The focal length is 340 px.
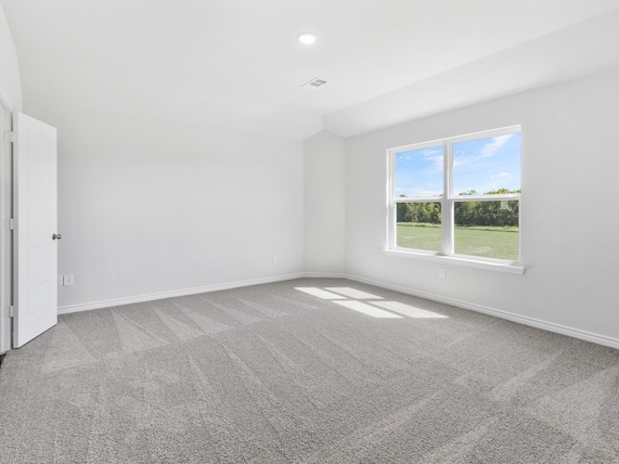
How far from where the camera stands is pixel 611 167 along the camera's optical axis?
283cm

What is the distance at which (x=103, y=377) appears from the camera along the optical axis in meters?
2.36

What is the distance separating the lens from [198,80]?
148 inches

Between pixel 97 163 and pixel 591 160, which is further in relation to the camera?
pixel 97 163

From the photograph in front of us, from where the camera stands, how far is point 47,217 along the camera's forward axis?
324cm

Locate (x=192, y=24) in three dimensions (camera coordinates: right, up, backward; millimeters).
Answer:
(-910, 1618, -2626)

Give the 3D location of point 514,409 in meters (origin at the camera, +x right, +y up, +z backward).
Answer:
(1.20, -1.04, -1.95)

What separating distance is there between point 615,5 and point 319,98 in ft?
9.51

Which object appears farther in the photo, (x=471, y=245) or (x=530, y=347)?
(x=471, y=245)

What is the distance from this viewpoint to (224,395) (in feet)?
6.99

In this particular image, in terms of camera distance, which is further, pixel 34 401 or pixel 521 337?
pixel 521 337

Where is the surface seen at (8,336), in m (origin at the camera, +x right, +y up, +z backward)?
(-2.51, -0.87, -2.83)

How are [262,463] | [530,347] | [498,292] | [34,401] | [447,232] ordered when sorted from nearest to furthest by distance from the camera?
[262,463] < [34,401] < [530,347] < [498,292] < [447,232]

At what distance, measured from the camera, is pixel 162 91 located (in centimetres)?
391

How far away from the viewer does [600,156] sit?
114 inches

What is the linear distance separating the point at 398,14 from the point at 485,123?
1838mm

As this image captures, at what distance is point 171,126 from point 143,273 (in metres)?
1.95

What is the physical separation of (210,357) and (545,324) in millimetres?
3147

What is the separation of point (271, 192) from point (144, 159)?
190cm

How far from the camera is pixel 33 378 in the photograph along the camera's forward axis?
2.34 m

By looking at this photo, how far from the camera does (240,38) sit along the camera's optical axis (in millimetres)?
2831

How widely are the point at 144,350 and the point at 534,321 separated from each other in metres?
3.66

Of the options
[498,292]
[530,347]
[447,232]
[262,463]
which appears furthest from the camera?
[447,232]
